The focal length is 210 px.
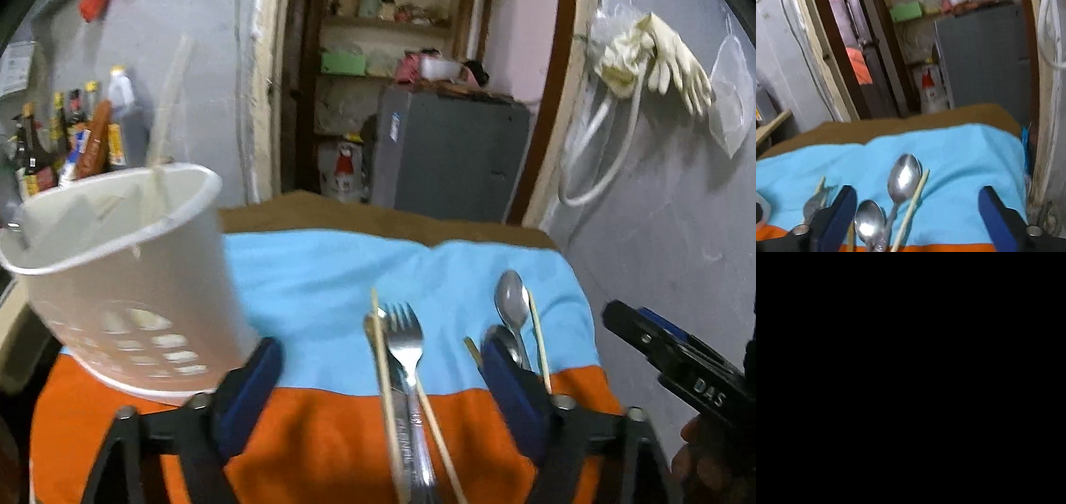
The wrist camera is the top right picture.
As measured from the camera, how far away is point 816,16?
1.879ft

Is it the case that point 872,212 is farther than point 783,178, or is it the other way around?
point 783,178

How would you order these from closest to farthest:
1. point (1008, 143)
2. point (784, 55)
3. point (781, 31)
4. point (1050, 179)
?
point (1008, 143)
point (781, 31)
point (784, 55)
point (1050, 179)

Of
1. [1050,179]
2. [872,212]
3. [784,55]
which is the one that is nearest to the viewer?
[872,212]

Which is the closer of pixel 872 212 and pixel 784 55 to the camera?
pixel 872 212

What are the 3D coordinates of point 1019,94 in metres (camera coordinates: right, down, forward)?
(0.551, -0.164, 0.952)

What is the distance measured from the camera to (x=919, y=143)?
0.25 m

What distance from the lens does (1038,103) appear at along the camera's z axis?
2.105 ft

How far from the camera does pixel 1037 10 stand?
1.486 ft

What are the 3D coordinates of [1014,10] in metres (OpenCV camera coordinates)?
(0.460, -0.527, 0.750)

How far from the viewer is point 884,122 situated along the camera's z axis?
0.35 m

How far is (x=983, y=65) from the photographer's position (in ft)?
2.94

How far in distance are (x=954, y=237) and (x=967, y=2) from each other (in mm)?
1141

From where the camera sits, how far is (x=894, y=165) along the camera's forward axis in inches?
9.06

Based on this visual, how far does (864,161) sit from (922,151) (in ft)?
0.25

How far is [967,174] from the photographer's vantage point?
0.20 m

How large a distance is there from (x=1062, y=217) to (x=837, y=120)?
3.501 ft

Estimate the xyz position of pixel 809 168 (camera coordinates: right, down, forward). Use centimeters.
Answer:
(-15.5, 6.2, 28.4)

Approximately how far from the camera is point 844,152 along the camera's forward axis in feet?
0.95

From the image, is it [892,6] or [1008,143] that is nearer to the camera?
[1008,143]

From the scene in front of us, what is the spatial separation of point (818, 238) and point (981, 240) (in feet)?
0.46

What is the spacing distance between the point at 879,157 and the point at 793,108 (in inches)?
25.40

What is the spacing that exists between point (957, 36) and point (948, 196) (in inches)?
31.89
